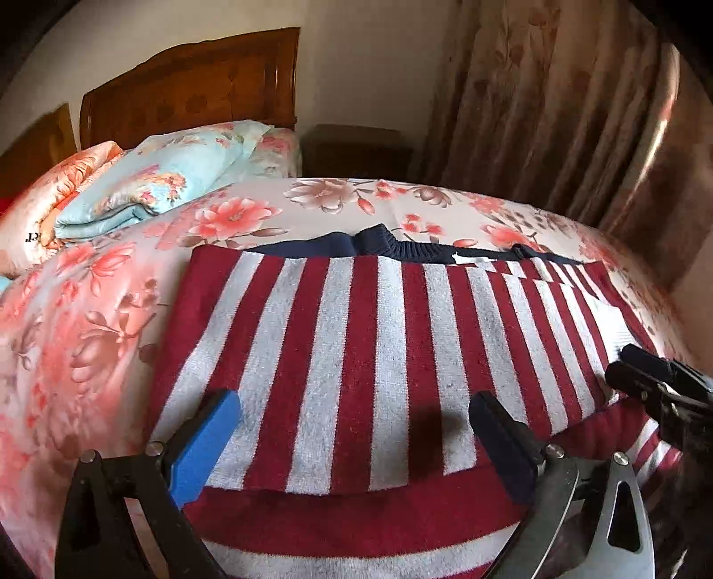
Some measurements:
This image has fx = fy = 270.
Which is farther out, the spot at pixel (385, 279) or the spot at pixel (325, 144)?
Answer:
spot at pixel (325, 144)
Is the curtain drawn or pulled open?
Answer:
Drawn closed
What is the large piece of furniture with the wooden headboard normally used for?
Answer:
It is used for sleeping or resting on.
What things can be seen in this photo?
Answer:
A striped garment on a bed with floral bedding, pillows, a wooden headboard, a curtain, and gripper jaws in the foreground.
